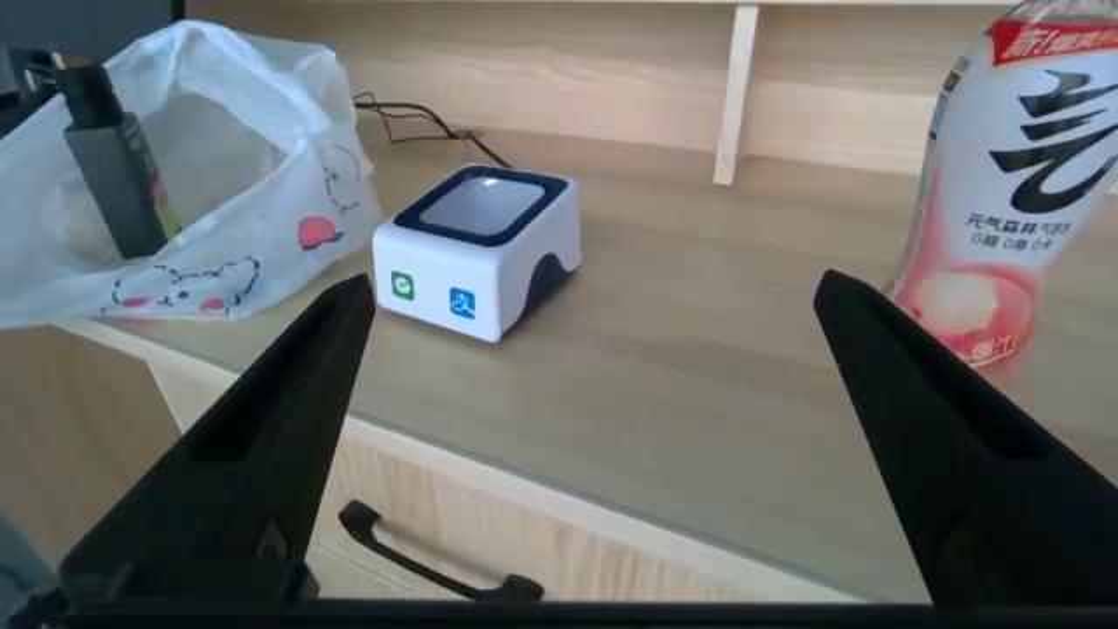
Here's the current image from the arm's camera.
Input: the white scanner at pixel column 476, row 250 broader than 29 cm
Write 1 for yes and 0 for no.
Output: 0
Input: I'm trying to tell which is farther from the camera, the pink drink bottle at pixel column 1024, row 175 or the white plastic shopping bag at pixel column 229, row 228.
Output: white plastic shopping bag
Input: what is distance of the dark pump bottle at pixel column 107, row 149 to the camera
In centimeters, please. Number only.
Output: 41.2
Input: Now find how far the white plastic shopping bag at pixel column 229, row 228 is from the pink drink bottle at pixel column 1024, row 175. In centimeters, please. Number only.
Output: 43.6
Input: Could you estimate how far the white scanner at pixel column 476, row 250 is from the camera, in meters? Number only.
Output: 0.323
